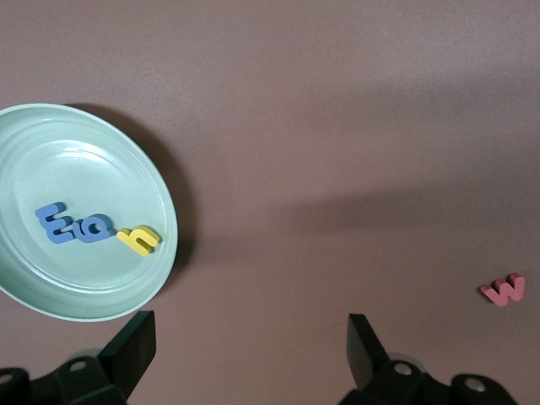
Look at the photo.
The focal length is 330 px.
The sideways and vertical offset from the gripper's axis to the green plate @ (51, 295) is 20.6 centimeters left and 3.8 centimeters down.
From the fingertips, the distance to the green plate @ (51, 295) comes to 25.7 centimeters.
